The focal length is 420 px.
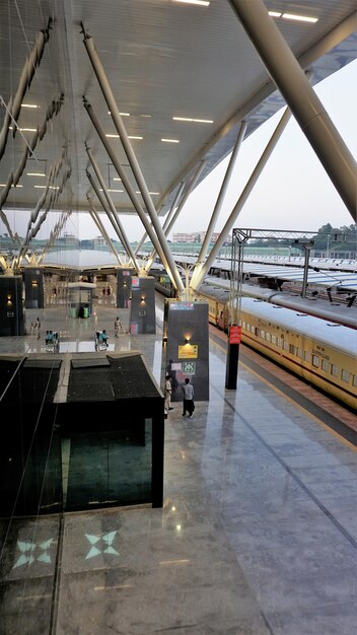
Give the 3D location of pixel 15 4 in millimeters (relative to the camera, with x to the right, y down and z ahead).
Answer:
(-1233, -2371, 3195)

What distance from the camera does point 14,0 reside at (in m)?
3.13

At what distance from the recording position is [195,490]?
999cm

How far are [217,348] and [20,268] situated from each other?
70.8 ft

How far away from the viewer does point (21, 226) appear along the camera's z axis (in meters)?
3.69

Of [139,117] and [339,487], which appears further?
[139,117]

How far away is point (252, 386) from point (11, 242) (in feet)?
52.1

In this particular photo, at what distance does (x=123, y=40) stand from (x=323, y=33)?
5207mm

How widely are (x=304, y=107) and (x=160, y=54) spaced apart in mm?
9763

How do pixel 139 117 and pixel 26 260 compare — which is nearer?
pixel 26 260

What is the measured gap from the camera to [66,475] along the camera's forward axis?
9.45 meters

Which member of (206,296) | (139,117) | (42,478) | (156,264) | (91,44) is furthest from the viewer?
(156,264)

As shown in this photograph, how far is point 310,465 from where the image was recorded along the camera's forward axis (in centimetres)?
1130

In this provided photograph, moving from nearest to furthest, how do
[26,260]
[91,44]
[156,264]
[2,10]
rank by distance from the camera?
[2,10], [26,260], [91,44], [156,264]

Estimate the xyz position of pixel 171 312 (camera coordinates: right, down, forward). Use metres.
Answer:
(-0.26, -0.18, 16.44)

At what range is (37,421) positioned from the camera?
4.87 m

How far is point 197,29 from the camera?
10625 millimetres

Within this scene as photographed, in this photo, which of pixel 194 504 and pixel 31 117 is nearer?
pixel 31 117

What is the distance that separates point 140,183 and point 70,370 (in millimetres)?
7629

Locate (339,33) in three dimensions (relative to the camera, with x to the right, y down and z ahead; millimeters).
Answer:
(3818, -6733, 10016)

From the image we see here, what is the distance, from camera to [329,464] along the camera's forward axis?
37.3 feet

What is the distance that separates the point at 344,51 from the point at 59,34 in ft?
22.9

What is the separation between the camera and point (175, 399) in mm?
16328
